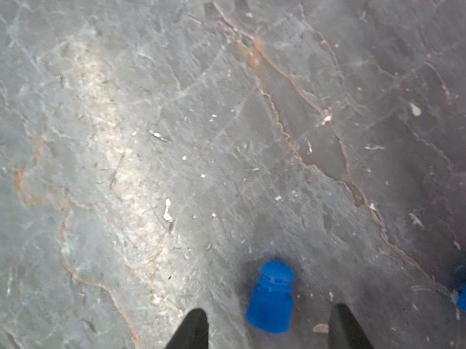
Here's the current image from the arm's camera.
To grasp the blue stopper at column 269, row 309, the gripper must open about 16 mm.
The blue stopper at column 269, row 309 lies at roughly 117 mm from the camera.
